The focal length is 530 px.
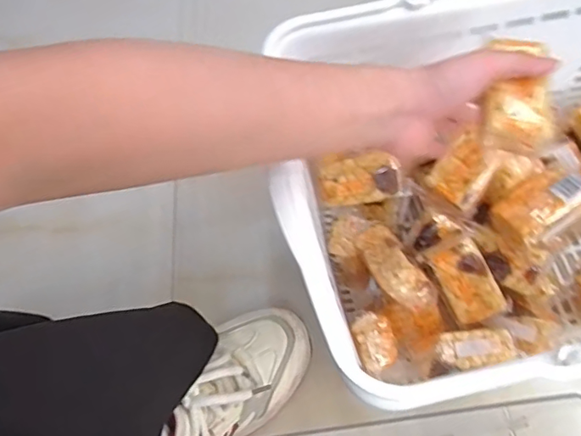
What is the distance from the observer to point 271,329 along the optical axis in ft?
1.616

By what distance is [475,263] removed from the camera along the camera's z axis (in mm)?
446

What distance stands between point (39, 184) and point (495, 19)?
38.9cm

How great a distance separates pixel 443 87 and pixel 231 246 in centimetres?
31.6

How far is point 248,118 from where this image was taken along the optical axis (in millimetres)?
274

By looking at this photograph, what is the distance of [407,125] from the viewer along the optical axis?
33.7 centimetres

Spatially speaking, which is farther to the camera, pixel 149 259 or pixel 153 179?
pixel 149 259

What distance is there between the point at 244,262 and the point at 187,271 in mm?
63

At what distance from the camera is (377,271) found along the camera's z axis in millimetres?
446

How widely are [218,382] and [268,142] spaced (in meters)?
0.243

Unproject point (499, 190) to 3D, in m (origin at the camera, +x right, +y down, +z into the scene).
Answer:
(0.198, -0.026, 0.491)

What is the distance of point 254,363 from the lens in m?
0.468

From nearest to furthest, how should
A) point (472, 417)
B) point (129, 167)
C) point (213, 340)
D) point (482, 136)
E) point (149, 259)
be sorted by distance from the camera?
point (129, 167)
point (482, 136)
point (213, 340)
point (472, 417)
point (149, 259)

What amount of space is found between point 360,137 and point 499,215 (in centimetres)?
21.4

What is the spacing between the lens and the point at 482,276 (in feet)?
1.468

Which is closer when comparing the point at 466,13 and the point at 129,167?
the point at 129,167

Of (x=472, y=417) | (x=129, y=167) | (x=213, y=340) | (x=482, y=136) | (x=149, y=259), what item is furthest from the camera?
(x=149, y=259)

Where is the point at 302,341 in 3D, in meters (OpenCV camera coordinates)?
(0.011, 0.117, 0.498)

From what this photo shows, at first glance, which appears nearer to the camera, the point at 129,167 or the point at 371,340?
the point at 129,167

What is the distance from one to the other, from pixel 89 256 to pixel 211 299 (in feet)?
0.502

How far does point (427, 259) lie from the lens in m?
0.457

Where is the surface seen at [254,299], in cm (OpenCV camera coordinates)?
(-3.8, 8.7, 56.6)

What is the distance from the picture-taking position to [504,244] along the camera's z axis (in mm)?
485
